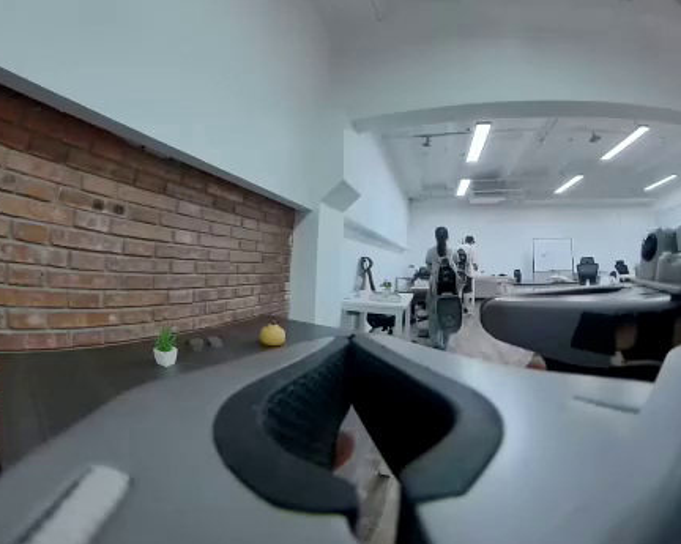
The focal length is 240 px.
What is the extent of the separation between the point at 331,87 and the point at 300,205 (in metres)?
1.08

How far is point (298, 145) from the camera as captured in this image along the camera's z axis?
1.31 meters

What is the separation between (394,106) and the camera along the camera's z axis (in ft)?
4.51

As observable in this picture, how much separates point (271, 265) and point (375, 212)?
1.94 meters

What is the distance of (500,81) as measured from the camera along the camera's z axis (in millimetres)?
1094

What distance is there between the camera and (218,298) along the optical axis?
1.05 meters

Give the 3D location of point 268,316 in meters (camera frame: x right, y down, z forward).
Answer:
(-0.403, 0.257, 1.345)

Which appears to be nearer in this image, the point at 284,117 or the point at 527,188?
the point at 284,117

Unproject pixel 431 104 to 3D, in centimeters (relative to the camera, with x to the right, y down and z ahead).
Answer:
(62.5, -111.0, 128.4)

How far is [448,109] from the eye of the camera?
1.30 meters

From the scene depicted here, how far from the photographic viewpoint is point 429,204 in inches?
215.96

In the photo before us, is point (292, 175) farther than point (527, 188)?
No

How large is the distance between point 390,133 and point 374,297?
2.53 meters

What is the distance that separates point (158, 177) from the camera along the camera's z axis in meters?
0.70

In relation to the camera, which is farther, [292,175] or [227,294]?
[292,175]

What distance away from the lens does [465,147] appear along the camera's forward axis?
3403 millimetres

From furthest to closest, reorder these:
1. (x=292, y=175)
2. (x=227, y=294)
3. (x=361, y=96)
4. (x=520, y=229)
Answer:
(x=520, y=229)
(x=361, y=96)
(x=292, y=175)
(x=227, y=294)

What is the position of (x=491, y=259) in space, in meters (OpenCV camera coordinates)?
(3.549, -0.173, 5.085)

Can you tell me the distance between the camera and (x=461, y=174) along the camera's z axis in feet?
14.98

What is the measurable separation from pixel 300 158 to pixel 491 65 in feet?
5.09

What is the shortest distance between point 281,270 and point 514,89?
79.13 inches

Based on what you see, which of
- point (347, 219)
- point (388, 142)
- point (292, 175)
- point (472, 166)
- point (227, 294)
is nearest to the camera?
point (227, 294)

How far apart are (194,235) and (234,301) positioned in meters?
0.39
